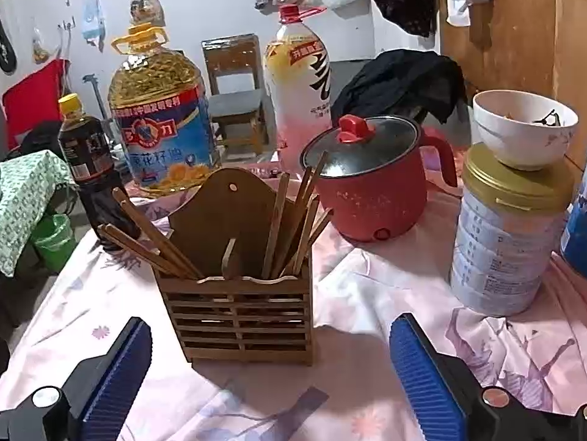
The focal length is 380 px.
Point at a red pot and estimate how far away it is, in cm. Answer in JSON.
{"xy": [374, 182], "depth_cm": 44.1}
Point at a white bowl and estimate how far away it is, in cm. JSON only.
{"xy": [516, 107], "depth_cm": 34.7}
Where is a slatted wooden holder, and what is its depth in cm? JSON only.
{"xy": [248, 320], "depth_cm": 35.9}
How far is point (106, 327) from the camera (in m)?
0.46
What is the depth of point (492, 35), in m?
0.73
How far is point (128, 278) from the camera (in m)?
0.54
